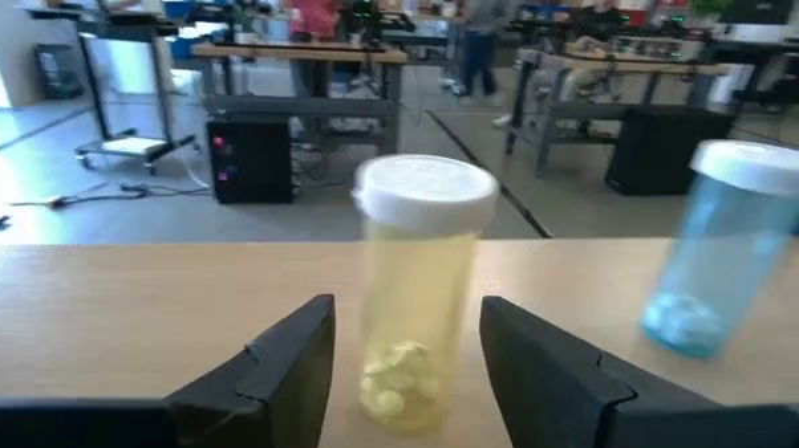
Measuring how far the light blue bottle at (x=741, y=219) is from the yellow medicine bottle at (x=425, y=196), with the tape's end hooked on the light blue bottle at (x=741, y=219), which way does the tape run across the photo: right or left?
left
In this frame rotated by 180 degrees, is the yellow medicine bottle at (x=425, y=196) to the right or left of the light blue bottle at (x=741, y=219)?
right
